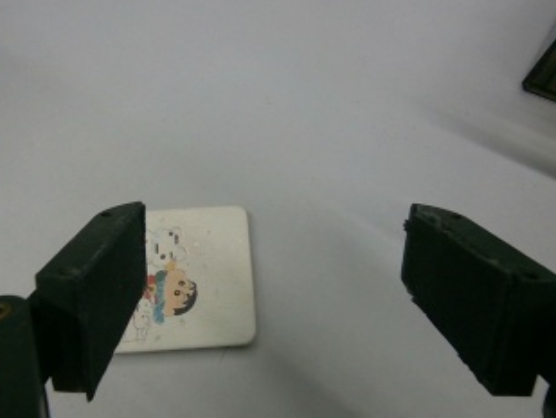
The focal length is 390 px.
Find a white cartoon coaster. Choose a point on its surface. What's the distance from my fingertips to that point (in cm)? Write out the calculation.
Where the fingertips would meet: at (271, 224), depth ≈ 11.2 cm
White cartoon coaster: at (195, 312), depth ≈ 14.4 cm
Ahead = object depth − fingertip depth = 14.4 − 11.2 = 3.2 cm
Right of the fingertips ≈ -2.5 cm
Down from the fingertips ≈ 3.4 cm
Distance = √(ahead² + right² + down²) = √(3.2² + (-2.5)² + 3.4²) = 5.3 cm
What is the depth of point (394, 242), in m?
0.17
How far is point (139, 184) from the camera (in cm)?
18.3
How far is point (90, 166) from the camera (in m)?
0.19
